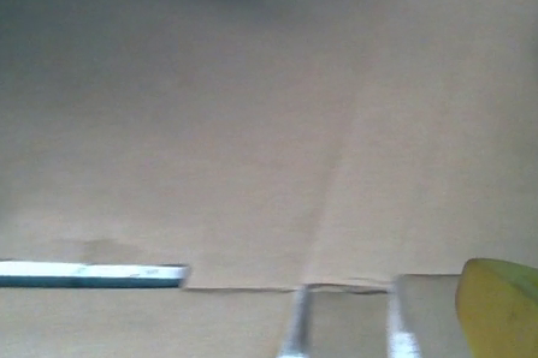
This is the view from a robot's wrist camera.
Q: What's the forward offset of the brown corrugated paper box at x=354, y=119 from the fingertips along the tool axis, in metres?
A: 0.083
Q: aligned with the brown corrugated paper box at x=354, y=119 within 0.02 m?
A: no
